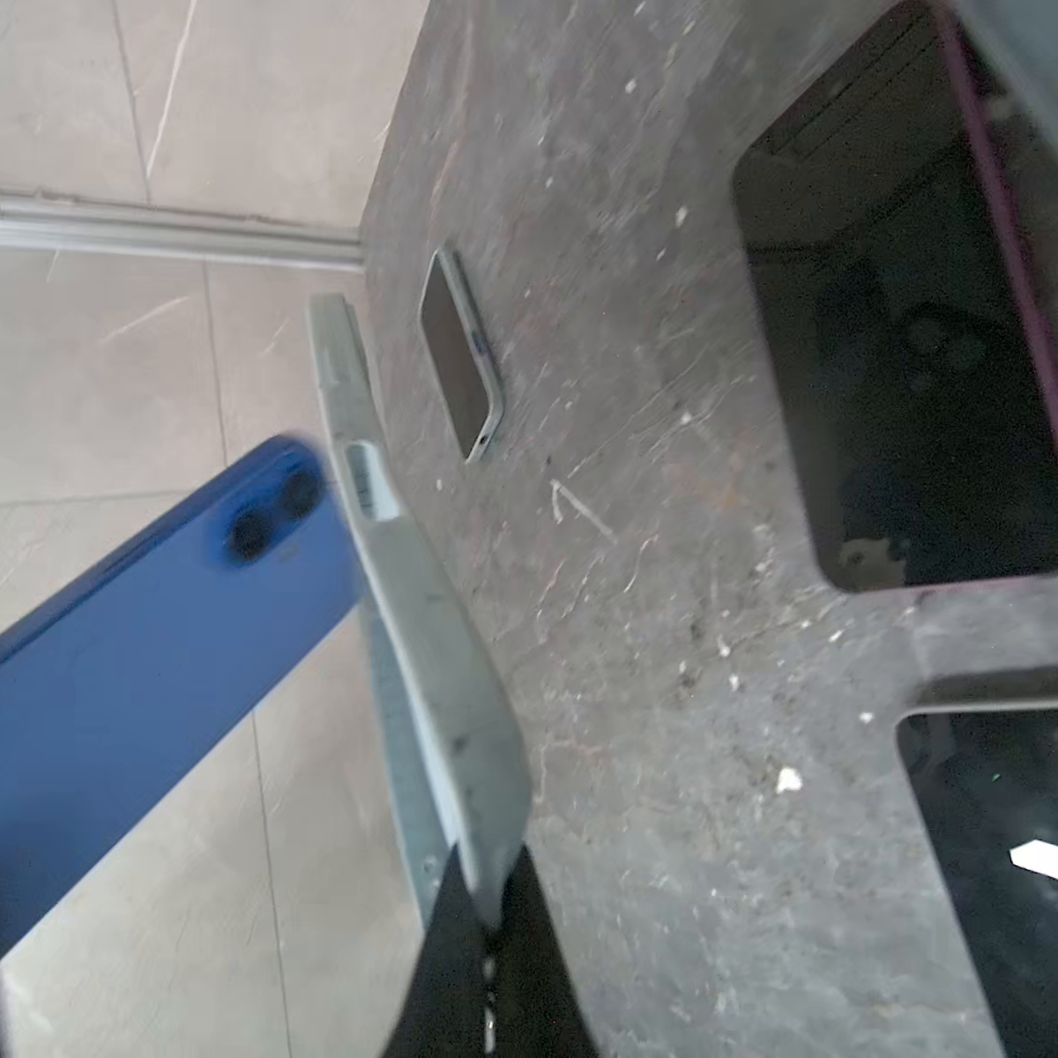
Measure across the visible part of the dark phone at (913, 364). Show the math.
Actual span ≈ 14.6 cm
Edges: (837, 62), (968, 580)
Span in the image = √((968 − 837)² + (580 − 62)²) = 534 px
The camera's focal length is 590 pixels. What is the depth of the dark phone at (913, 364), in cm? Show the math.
Depth = focal length × actual span ÷ span in the image = 590 × 14.6 ÷ 534 = 16.1 cm
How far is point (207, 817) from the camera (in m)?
0.641
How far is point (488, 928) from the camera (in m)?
0.074
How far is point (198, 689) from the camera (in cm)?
16.4
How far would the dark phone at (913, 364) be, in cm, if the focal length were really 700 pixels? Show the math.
Depth = focal length × actual span ÷ span in the image = 700 × 14.6 ÷ 534 = 19.1 cm
